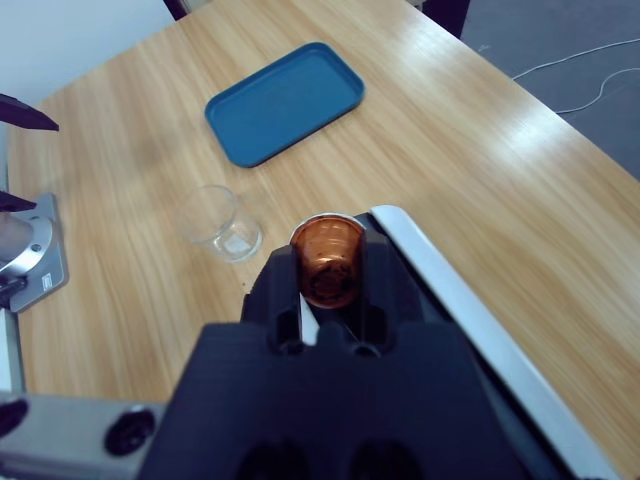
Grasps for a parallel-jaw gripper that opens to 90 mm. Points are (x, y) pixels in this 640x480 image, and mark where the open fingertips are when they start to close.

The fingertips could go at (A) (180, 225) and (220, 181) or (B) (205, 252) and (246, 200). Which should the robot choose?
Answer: B

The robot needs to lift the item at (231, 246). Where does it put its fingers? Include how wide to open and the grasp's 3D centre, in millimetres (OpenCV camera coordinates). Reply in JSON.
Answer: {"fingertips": [[210, 257], [253, 208]], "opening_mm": 87, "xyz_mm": [-129, -29, 399]}

